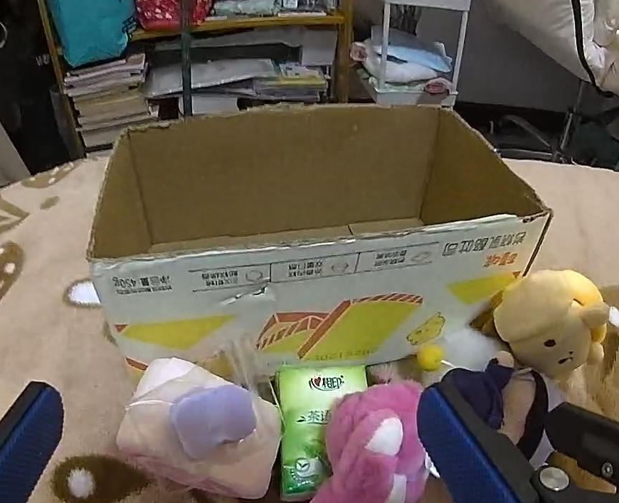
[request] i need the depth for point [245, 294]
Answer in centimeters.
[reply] 19.9 centimeters.
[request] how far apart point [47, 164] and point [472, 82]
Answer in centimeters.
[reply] 135.3 centimeters.
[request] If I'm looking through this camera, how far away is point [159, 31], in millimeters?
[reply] 818 millimeters.
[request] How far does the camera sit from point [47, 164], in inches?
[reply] 38.2 inches.
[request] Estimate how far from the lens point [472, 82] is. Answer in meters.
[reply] 1.368 meters.
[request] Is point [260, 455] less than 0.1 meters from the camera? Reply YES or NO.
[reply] NO.
